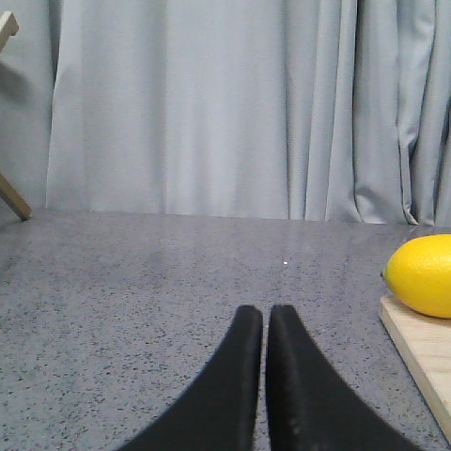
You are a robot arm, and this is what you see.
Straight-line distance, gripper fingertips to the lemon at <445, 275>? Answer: 27.0 cm
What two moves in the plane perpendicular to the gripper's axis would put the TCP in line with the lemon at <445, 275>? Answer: right 13.8 cm and down 9.9 cm
